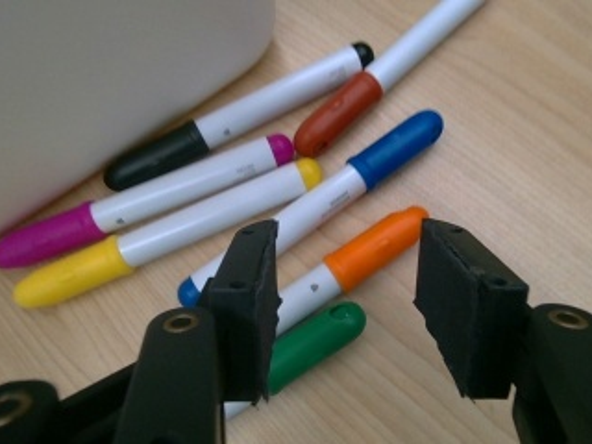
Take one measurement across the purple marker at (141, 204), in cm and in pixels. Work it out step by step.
Physical span ≈ 1.4 cm
Endpoints: (134, 187), (147, 217)
Span in pixels = √((147 − 134)² + (217 − 187)²) = 33 px
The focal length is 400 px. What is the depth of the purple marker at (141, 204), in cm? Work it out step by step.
Depth = focal length × physical span ÷ span in pixels = 400 × 1.4 ÷ 33 = 17.0 cm
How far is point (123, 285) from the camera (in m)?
0.17
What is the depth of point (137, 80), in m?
0.14
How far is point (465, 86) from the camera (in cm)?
19.5
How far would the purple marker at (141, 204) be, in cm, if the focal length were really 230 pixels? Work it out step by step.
Depth = focal length × physical span ÷ span in pixels = 230 × 1.4 ÷ 33 = 9.8 cm
